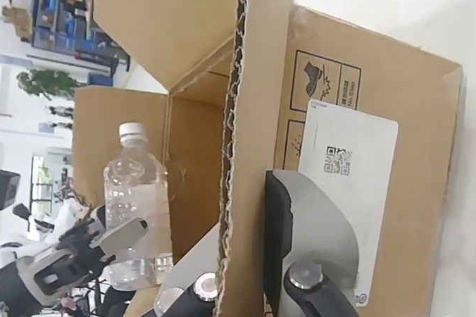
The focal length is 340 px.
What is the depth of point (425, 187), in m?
0.233
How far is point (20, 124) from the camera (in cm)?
566.4
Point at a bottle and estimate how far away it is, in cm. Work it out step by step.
Pixel: (134, 178)
Edge pixels: (135, 122), (139, 288)
Size in pixels = √((139 − 135)² + (288 − 122)²) = 166 px
True size ≈ 17.7 cm
Depth = focal length × true size / size in pixels = 340 × 17.7 / 166 = 36.3 cm
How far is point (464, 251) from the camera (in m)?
0.238
